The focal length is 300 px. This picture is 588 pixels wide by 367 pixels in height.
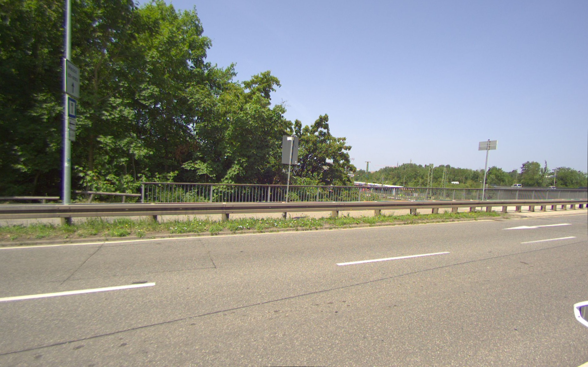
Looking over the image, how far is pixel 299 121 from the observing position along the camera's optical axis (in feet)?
56.3

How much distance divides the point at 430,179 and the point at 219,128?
26308 millimetres

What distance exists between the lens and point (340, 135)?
19.6 meters

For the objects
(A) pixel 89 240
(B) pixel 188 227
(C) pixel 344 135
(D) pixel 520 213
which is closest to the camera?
(A) pixel 89 240

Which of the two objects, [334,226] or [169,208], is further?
[334,226]

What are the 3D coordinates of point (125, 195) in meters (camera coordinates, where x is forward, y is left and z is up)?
(11.37, 6.45, -0.35)

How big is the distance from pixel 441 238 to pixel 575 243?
3.50 meters

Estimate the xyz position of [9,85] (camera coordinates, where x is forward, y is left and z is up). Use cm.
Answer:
(1114, 1061, 357)

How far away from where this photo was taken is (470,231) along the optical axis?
9590 mm

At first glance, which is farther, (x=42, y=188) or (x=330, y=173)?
(x=330, y=173)

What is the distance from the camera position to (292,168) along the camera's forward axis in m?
18.4

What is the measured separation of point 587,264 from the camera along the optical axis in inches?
233

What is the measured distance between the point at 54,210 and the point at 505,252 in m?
10.6

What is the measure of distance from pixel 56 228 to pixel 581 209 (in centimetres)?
2595

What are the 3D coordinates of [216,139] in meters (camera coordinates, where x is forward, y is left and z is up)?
(13.48, 3.59, 1.97)

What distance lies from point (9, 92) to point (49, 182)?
4.24 m

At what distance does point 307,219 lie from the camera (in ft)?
32.3

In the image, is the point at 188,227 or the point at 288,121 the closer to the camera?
the point at 188,227

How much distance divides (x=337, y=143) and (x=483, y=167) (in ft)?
24.0

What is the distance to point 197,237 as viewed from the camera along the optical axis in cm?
753

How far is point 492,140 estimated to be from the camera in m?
14.4

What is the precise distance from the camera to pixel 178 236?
7.85 m

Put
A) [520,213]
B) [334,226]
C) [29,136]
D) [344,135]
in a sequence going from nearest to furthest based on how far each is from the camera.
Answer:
[334,226]
[29,136]
[520,213]
[344,135]
